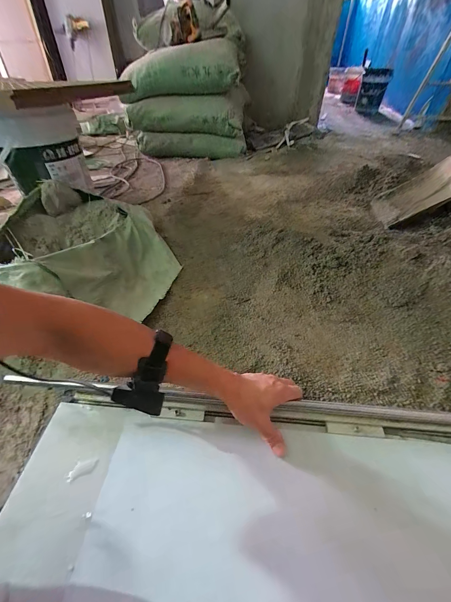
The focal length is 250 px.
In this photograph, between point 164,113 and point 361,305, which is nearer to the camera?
point 361,305

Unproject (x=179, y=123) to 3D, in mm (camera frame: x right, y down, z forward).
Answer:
(-255, -988, 1398)

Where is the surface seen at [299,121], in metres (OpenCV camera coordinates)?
(0.550, -1.326, 1.863)

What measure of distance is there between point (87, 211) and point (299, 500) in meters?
0.98

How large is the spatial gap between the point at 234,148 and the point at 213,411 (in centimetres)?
154.0

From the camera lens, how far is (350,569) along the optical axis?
293mm

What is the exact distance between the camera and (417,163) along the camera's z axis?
1447mm

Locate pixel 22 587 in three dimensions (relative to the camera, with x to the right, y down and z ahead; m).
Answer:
(-0.238, 0.337, 0.295)

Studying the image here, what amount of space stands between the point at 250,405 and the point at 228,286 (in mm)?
437

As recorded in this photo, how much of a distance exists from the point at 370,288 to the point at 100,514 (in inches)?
25.19

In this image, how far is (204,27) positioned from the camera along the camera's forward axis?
4.296ft

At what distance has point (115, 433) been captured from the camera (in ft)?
1.34

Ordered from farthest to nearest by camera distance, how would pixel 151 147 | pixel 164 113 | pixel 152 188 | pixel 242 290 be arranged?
pixel 151 147, pixel 164 113, pixel 152 188, pixel 242 290

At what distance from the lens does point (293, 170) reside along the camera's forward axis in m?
1.40

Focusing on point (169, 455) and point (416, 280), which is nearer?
point (169, 455)

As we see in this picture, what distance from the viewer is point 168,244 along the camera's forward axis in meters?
0.89

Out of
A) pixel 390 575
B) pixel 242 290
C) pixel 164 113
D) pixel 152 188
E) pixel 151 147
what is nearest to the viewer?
pixel 390 575

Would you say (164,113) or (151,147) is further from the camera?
(151,147)

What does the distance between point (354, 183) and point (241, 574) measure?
4.676 feet

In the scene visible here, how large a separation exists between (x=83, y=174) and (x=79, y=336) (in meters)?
1.02

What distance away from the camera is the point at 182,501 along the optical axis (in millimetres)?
347

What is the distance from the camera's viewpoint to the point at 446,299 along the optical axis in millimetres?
513

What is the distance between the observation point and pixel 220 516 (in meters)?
0.34
